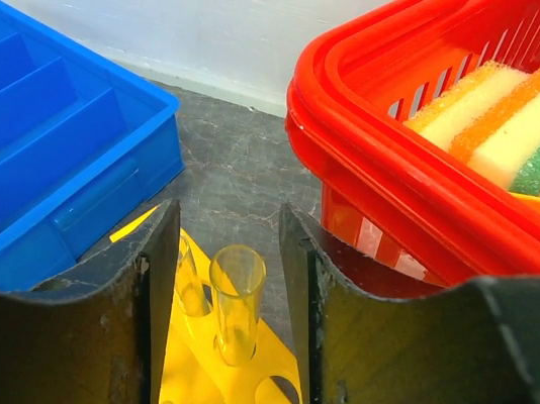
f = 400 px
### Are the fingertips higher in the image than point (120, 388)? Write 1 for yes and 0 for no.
1.

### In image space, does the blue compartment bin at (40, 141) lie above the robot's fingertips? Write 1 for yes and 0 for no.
1.

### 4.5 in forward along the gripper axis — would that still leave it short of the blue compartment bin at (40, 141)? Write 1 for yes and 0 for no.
1

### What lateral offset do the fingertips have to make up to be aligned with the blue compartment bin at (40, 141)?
Should be 16.3 cm left.

